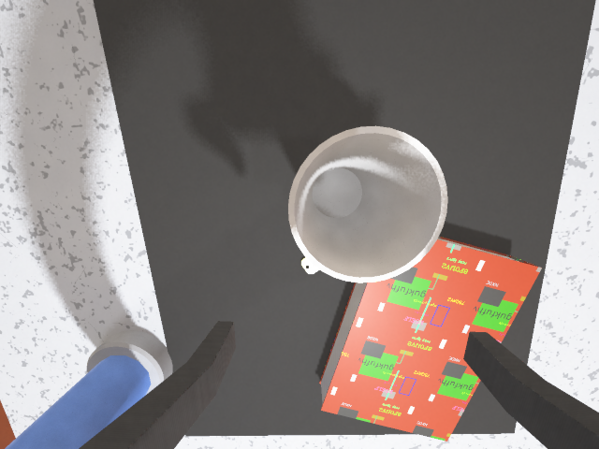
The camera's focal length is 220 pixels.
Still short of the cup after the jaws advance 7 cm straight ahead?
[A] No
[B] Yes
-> B
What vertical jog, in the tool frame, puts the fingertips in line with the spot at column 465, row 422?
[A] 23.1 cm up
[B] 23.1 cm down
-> B
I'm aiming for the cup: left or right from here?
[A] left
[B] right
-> B
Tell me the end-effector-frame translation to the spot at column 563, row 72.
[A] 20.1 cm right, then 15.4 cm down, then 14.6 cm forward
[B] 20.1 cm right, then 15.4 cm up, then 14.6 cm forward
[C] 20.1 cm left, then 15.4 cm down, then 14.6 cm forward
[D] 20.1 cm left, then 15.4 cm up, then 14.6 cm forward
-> B
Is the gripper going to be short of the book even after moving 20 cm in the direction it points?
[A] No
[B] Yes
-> A
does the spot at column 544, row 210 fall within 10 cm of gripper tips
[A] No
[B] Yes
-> A
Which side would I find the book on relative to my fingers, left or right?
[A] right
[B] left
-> A
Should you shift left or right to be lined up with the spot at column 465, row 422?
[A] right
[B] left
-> A
